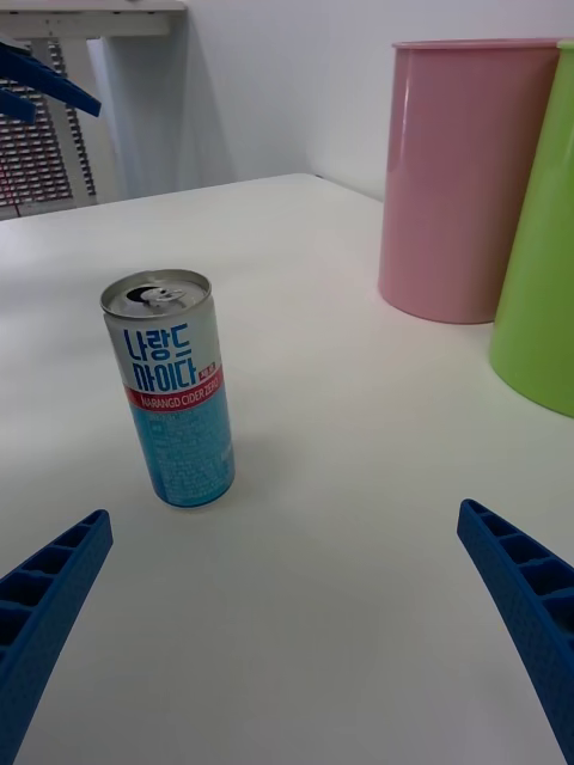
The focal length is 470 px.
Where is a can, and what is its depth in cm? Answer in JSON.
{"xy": [166, 343], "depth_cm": 20.8}
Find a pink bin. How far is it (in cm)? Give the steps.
Location: (463, 141)
Opposite edges: (456, 321), (477, 41)
Size in the image = √((477 − 456)² + (321 − 41)²) = 281 px
Physical size ≈ 21.8 cm
Distance from the camera = focal length × physical size / size in the image = 470 × 21.8 / 281 = 36.5 cm
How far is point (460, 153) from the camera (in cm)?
36.4
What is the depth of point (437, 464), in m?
0.30
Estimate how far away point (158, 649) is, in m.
0.21
